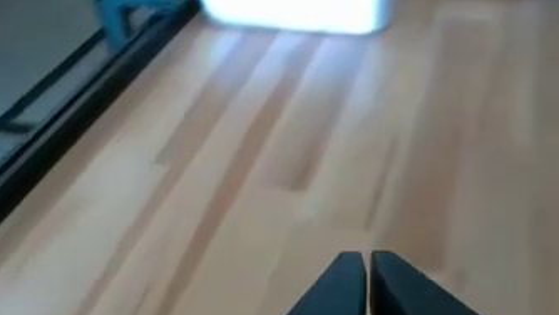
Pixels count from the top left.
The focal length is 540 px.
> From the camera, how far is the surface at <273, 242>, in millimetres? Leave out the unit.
316
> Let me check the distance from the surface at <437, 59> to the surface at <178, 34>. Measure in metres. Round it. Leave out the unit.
0.24
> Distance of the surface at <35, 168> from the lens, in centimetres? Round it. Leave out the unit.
38
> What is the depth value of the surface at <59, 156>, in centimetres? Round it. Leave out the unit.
40
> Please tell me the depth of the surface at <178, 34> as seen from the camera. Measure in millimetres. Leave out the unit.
525
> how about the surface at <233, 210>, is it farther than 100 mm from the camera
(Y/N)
Y
